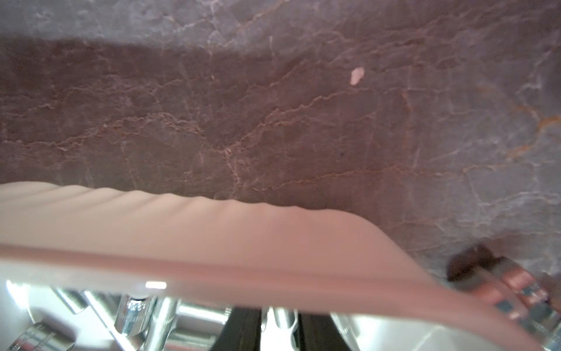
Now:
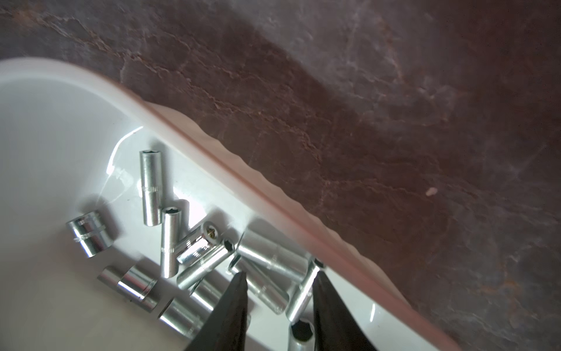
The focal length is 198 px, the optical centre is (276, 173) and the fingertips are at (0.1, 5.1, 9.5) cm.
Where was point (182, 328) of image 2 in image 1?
out of view
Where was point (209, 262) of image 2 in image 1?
[161, 315]
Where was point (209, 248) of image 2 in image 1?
[145, 305]
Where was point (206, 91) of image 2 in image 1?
[43, 141]
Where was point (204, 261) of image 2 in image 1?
[153, 319]
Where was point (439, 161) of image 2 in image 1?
[339, 30]
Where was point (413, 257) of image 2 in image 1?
[389, 171]
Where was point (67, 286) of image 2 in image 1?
out of view
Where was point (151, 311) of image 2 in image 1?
out of view
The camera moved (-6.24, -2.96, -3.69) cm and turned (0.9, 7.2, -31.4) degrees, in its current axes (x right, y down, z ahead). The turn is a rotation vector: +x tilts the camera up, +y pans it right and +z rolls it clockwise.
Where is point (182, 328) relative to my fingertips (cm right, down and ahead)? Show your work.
Same point in image 1: out of view, so can't triangulate
Depth by eye ≈ 14.5 cm
Right of the camera ≈ -7.0 cm
Down from the camera ≈ 10.7 cm
From the fingertips = (right, down, depth) − fingertips = (-7.0, 10.7, 14.5) − (0.1, 5.1, 9.5) = (-7.1, 5.6, 5.0) cm
Between the fingers? no
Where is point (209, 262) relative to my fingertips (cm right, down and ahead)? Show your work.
Same point in image 1: (161, 315)
Lens distortion: small
Corrected for the turn = (161, 315) rotated by (-0.9, -7.2, 31.4) degrees = (57, 238)
Disparity in x = 57 − 209 = -152 px
Pixels from centre = 57 − 276 = -219 px
Depth = (focal length × move right − pixels from centre × move ahead) / disparity = (198 × (-6.24) − (-219) × (-3.69)) / (-152) = (-1235.52 − 808.11) / (-152) = -2043.63 / (-152) = 13.4 cm
Right of the camera ≈ -4.6 cm
Down from the camera ≈ 5.7 cm
From the fingertips = (right, down, depth) − fingertips = (-4.6, 5.7, 13.4) − (0.1, 5.1, 9.5) = (-4.7, 0.6, 3.9) cm
Between the fingers? no
